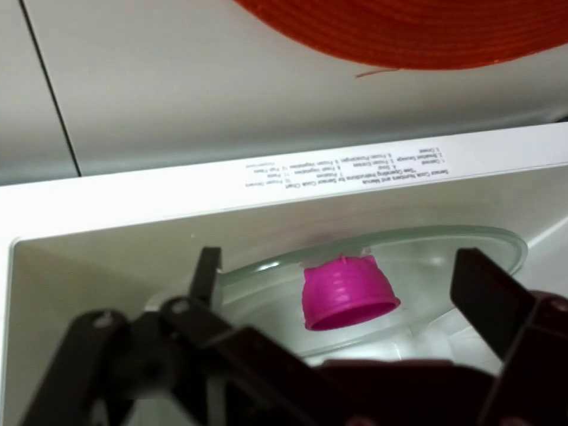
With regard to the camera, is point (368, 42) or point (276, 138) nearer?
point (368, 42)

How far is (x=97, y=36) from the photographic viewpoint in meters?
0.18

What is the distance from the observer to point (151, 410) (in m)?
0.55

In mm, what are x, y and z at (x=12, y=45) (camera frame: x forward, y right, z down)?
(179, -116, -72)

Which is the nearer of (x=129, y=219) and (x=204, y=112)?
(x=129, y=219)

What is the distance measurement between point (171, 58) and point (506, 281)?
0.17m

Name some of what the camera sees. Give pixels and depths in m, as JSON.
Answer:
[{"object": "vessel", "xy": [346, 290], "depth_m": 0.253}]

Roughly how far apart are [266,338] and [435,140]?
21.1cm

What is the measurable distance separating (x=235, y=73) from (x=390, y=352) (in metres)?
0.55

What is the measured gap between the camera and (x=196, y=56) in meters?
0.21

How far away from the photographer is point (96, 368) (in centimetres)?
8.8

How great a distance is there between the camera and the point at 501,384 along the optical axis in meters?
0.08

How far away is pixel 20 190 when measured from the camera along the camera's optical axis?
0.22m

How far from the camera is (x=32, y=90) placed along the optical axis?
202 millimetres

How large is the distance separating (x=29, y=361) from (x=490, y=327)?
207mm

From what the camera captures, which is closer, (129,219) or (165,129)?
(129,219)

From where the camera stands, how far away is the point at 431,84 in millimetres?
269

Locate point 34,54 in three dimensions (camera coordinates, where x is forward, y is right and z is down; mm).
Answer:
(185, -110, -70)
